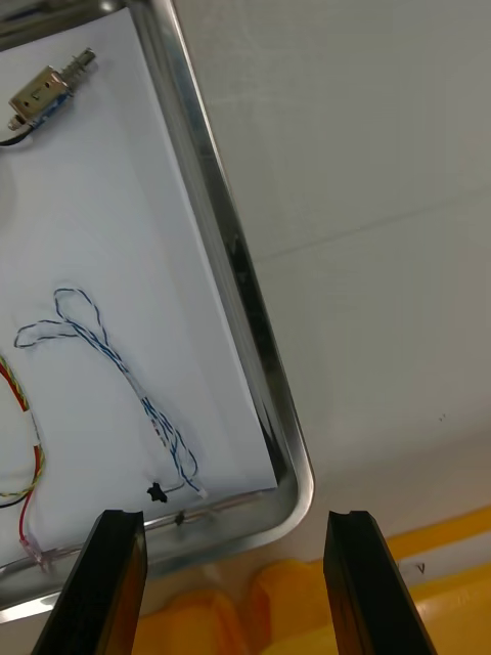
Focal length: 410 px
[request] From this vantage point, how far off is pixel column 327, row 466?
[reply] Close to 277 mm.
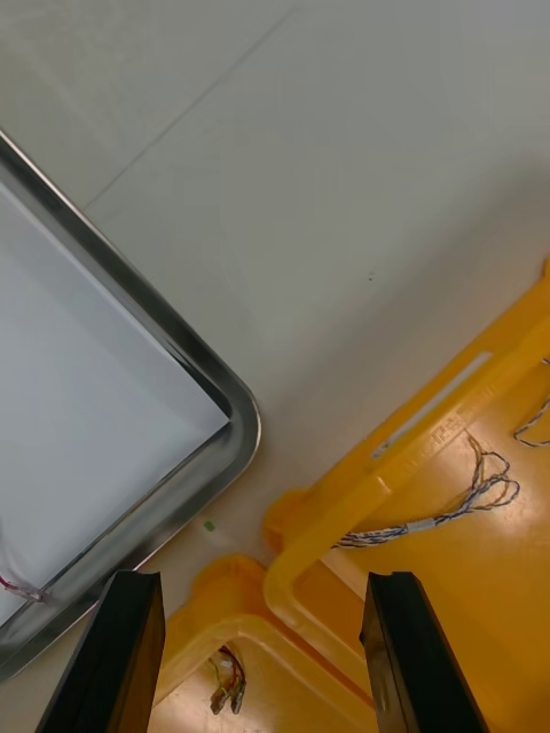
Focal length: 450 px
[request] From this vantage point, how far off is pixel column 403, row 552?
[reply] Close to 315 mm.
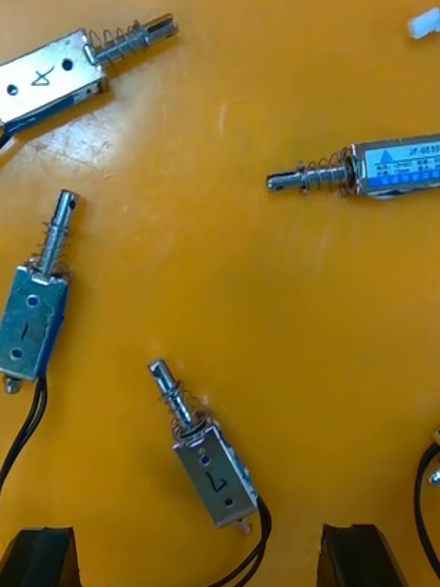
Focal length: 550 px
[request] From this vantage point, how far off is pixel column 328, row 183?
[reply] Close to 154 mm.
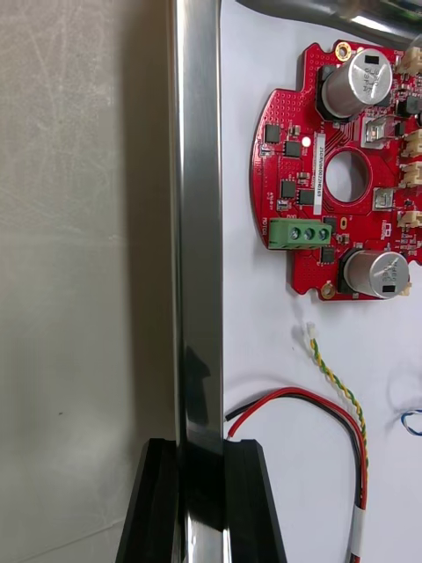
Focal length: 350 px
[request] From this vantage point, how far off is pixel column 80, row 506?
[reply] Close to 109 mm.
